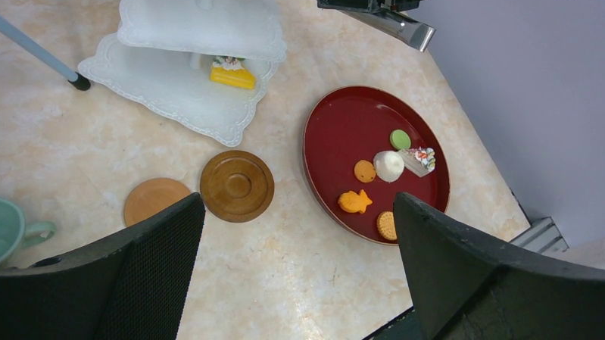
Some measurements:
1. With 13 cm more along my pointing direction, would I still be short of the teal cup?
no
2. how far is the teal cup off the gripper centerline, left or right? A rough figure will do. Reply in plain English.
That's 32 cm to the left.
